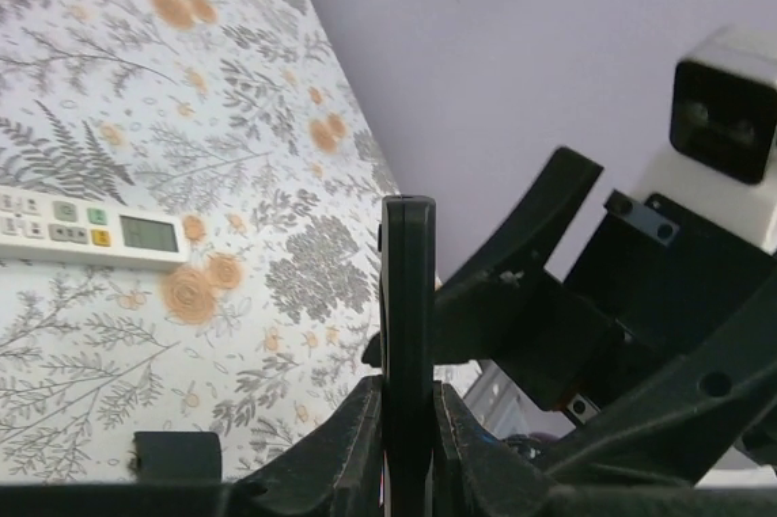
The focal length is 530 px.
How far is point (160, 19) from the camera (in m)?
0.439
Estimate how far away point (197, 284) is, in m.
0.390
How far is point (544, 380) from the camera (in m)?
0.232
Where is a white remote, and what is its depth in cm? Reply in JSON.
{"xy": [38, 227], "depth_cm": 28.9}
